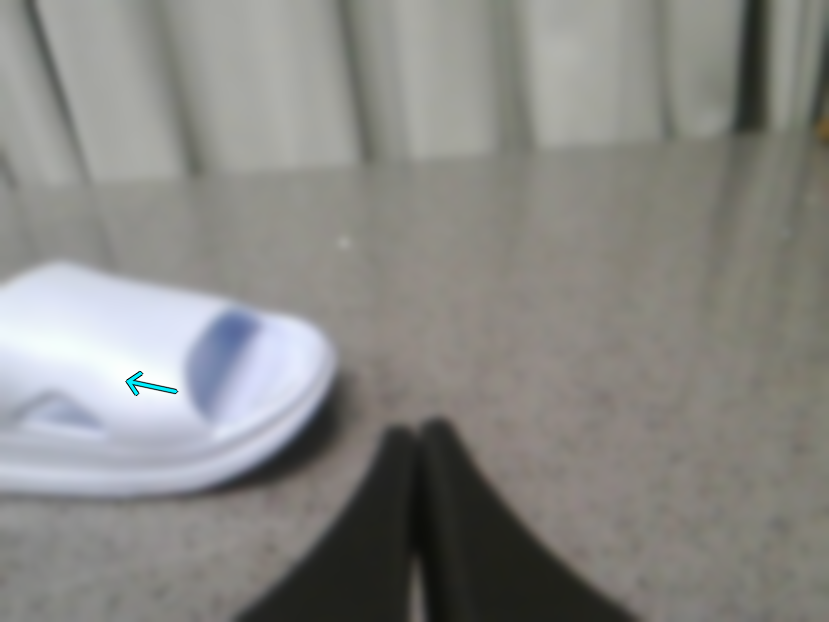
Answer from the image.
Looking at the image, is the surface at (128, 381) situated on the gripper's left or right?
left
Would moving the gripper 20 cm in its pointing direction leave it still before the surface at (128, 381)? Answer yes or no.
no
